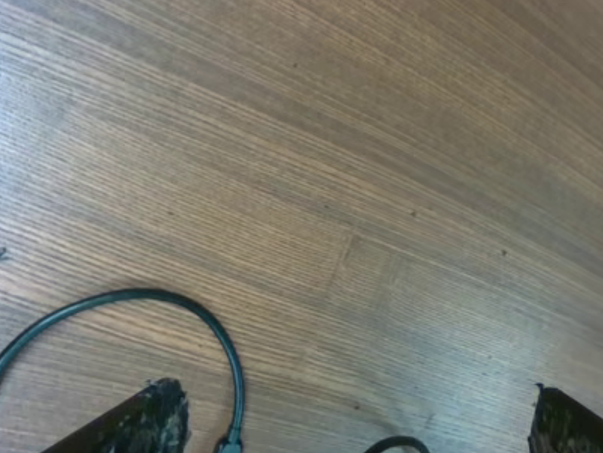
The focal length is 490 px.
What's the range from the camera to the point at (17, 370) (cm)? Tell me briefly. From the viewpoint of this photo, the point at (17, 370) is 25 cm away.
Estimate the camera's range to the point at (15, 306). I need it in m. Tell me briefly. Seen from the camera, the point at (15, 306) lies at a depth of 0.25 m.
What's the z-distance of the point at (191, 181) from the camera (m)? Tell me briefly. In this image, the depth of the point at (191, 181) is roughly 0.27 m.
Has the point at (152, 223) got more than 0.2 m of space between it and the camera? yes
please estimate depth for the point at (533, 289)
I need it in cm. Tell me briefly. In this image, the depth of the point at (533, 289) is roughly 34 cm.
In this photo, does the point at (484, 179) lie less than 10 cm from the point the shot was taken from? no
